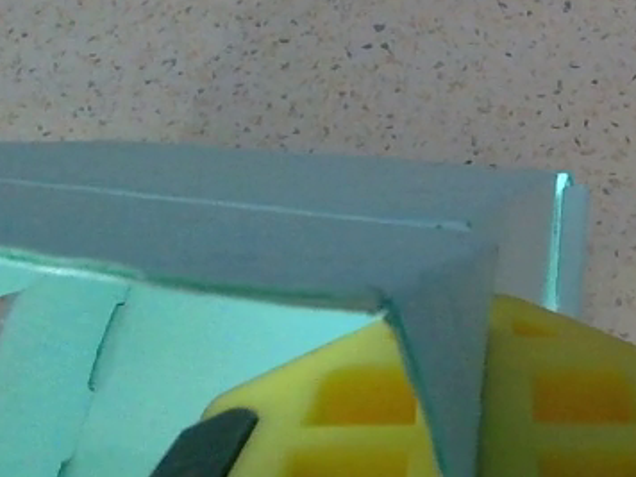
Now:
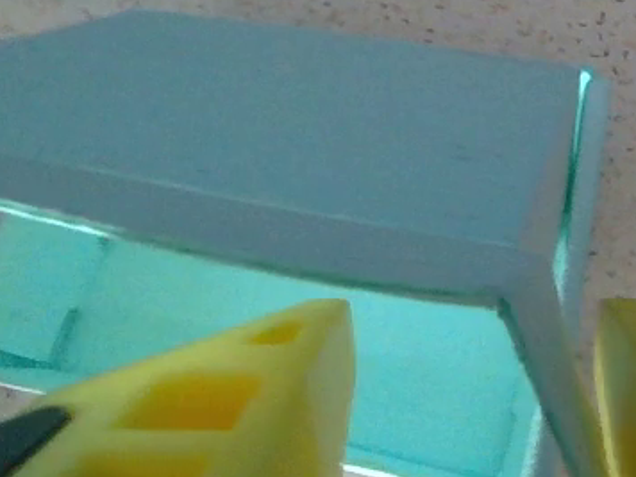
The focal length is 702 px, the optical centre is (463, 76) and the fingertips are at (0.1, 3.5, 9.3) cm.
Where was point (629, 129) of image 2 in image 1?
[596, 201]
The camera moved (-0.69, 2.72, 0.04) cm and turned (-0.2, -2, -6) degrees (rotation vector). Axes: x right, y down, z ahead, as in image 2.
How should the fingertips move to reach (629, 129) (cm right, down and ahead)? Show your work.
Match in image 1: (596, 201)
Lens distortion: small
Corrected for the turn = (596, 201) rotated by (0.2, 2, 6) degrees = (608, 214)
Shift in y = 214 − 129 = 85 px
Pixels from centre = 214 − 76 = 138 px
Depth = (focal length × move down − pixels from centre × move ahead) ÷ shift = (702 × 2.72 − 138 × 0.04) ÷ 85 = (1909.44 − 5.52) ÷ 85 = 1903.92 ÷ 85 = 22.4 cm
Right of the camera = (x − centre x) × depth ÷ focal length = (629 − 463) × 22.4 ÷ 702 = 5.3 cm
Down from the camera = (y − centre y) × depth ÷ focal length = (129 − 76) × 22.4 ÷ 702 = 1.7 cm
Offset = (right, down, depth) − fingertips = (5.3, 1.7, 22.4) − (0.1, 3.5, 9.3) = (5.2, -1.8, 13.1) cm
Between the fingers? no
